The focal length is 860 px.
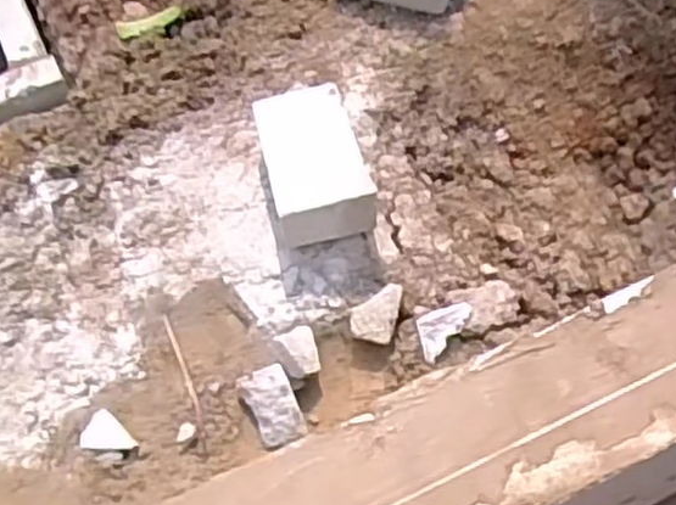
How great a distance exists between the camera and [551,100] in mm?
1257

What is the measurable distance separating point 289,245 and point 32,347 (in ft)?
1.04

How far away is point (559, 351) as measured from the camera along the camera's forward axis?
53.1cm

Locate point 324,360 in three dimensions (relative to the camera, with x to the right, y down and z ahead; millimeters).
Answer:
(-16, 127, 1009)

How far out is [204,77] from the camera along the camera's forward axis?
127.3 cm

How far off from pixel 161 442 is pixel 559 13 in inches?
32.55

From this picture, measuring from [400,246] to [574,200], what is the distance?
0.32 m

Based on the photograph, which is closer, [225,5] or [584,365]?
[584,365]

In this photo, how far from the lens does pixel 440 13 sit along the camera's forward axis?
1244mm

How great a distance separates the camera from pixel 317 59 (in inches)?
48.35

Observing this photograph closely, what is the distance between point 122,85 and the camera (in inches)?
51.33

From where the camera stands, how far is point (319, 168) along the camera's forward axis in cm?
100.3

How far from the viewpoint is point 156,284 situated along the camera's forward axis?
1050 millimetres

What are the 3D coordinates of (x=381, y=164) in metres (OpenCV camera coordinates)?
(0.056, -0.112, 1.100)

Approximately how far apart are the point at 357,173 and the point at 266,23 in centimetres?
42.5

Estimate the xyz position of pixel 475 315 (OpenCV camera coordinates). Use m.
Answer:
(0.162, 0.074, 1.007)

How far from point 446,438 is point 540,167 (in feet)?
2.60

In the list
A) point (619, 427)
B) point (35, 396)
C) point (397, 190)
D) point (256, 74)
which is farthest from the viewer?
point (256, 74)

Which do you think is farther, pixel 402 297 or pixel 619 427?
pixel 402 297

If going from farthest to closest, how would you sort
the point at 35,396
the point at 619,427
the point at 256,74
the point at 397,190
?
1. the point at 256,74
2. the point at 397,190
3. the point at 35,396
4. the point at 619,427

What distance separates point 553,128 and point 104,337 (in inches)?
27.43

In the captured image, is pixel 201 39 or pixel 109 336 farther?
pixel 201 39

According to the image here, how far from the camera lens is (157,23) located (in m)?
1.41
